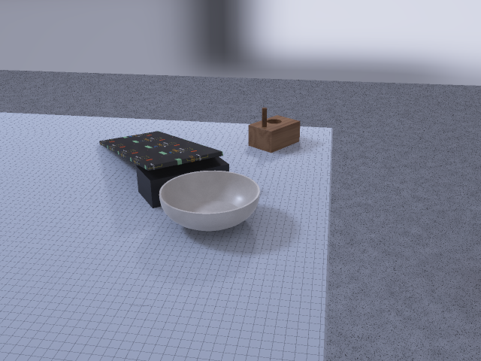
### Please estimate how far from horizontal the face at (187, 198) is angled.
39 deg

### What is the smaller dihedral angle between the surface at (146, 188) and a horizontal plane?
90 deg

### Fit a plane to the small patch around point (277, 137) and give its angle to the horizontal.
90 deg

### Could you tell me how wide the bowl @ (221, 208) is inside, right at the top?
9.7 cm

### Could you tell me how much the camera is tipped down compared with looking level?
24 deg

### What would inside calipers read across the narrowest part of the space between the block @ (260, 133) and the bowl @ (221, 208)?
15.2 cm

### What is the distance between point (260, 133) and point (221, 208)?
19.7 cm

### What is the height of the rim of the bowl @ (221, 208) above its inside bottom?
2.8 cm

